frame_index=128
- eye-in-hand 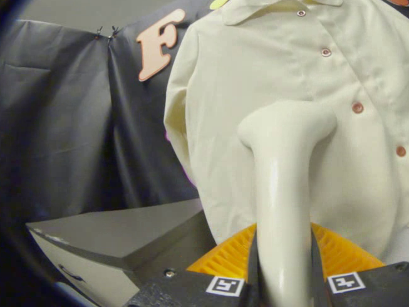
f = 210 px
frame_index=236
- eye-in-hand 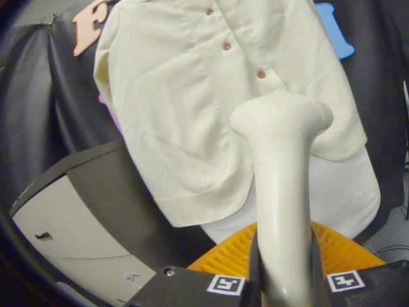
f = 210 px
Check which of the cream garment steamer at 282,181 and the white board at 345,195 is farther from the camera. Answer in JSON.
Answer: {"result": "white board"}
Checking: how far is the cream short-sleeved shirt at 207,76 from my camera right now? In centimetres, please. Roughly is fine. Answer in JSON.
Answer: {"result_cm": 32}
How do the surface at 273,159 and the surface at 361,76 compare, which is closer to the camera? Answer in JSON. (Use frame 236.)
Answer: {"result": "surface at 273,159"}
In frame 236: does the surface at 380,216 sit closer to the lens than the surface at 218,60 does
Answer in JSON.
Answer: {"result": false}
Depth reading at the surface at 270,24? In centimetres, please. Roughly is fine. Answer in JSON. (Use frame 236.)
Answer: {"result_cm": 29}
